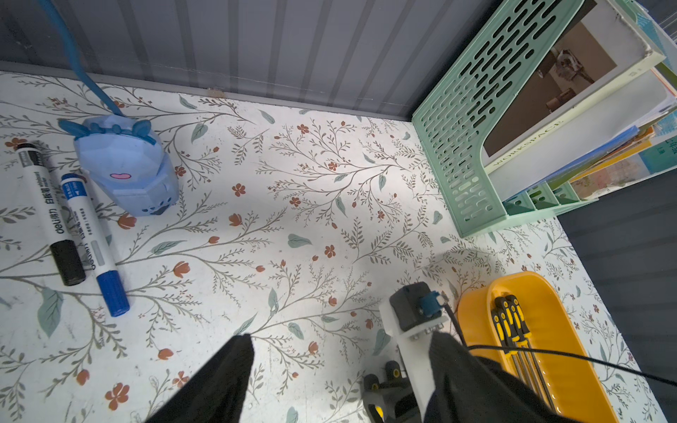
Looking at this photo, is the spot at 336,296 or the spot at 278,383 farther from where the picture was taken? Answer: the spot at 336,296
Taking depth into account, what's the distance between the spot at 133,190 and the spot at 335,219 (metres)? Answer: 0.22 m
what depth is the spot at 547,136 at
I need it in metres. Answer: 0.32 m
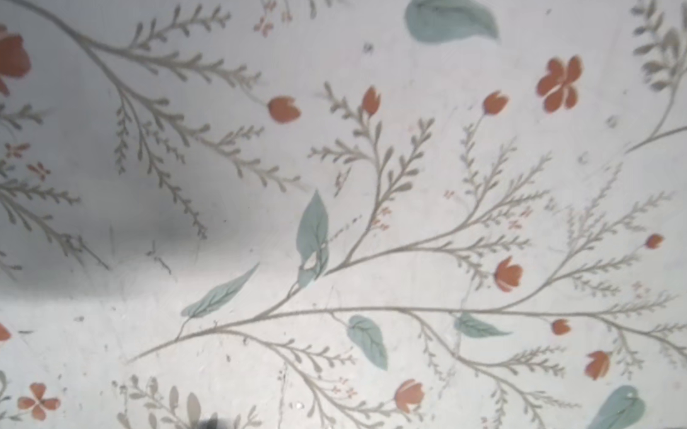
Looking at this photo, is the spot at 147,125 or the spot at 522,336 farther from where the picture was taken? Answer: the spot at 522,336
Taking depth into account, what's the distance between the spot at 314,302 and the spot at 385,210 (metres)? Answer: 0.04 m
what depth is the spot at 594,228 at
I need it in metres. Answer: 0.17 m
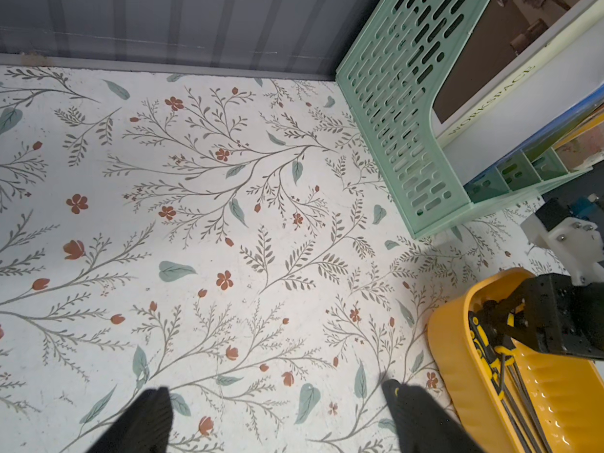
Looking at this photo, is the spot at 60,399 or the spot at 163,179 farther from where the picture was taken? Answer: the spot at 163,179
Taking depth into account, what's the distance between the spot at 126,25 and the spot at 171,47 (metres)? Answer: 0.05 m
what depth is the spot at 365,358 at
I need it in metres. Answer: 0.33 m
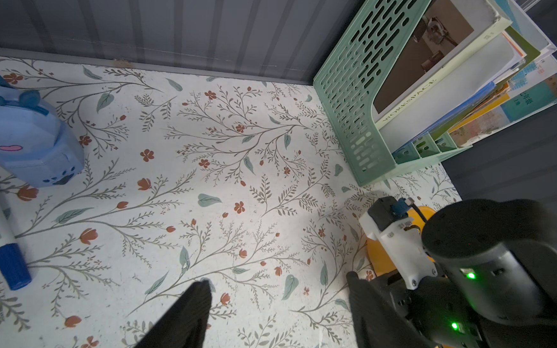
Looking at this photo, is the spot at 422,281 or the spot at 255,259 farther from where the picture was taken? Answer: the spot at 255,259
Taking depth into account, what's the distance between the spot at 494,70 and the spot at 377,222 (metres)? Answer: 0.23 m
what depth is the spot at 494,70 at
I need it in metres. Answer: 0.26 m
